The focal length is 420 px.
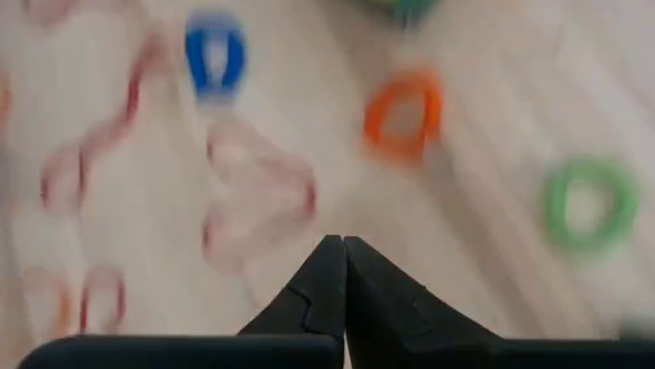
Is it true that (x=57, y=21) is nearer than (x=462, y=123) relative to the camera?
No

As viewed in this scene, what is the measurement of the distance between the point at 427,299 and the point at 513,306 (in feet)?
0.605

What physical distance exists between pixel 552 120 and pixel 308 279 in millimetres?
228

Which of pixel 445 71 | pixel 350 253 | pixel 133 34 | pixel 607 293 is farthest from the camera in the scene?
pixel 133 34

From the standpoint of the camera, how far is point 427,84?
0.263m

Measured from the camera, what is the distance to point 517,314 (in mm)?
228

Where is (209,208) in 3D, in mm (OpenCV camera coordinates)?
(-73, 15, 254)

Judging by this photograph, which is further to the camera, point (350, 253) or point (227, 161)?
point (227, 161)

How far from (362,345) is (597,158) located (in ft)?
0.736

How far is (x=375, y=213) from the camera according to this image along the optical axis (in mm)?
246

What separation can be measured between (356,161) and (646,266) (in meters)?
0.165

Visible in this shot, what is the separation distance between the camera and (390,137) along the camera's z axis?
0.842 feet

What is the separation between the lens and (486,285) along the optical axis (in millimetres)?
233

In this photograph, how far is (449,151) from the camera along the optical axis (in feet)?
0.827

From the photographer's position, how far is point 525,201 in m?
0.242

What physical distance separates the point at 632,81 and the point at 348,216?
18.7 cm

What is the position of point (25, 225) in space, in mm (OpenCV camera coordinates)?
(-196, 26, 260)

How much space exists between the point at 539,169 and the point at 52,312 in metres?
0.303

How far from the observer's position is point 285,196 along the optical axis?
0.828 ft

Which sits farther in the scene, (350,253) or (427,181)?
(427,181)

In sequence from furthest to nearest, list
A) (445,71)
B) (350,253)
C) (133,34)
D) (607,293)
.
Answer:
(133,34) > (445,71) > (607,293) > (350,253)

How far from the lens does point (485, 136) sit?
0.830ft

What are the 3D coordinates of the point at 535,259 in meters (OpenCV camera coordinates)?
(0.114, 0.041, 0.234)
